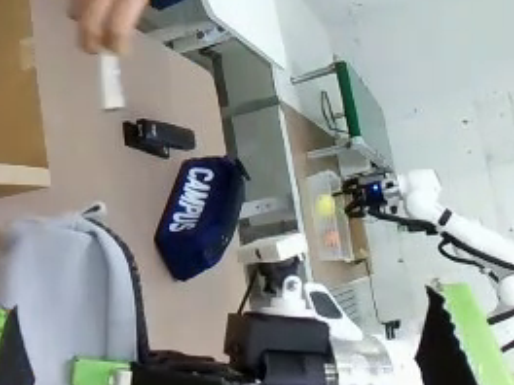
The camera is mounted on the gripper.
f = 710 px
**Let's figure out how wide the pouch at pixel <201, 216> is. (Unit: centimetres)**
Roughly 10.9 centimetres

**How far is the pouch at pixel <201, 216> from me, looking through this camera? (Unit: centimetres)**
Roughly 98.2 centimetres

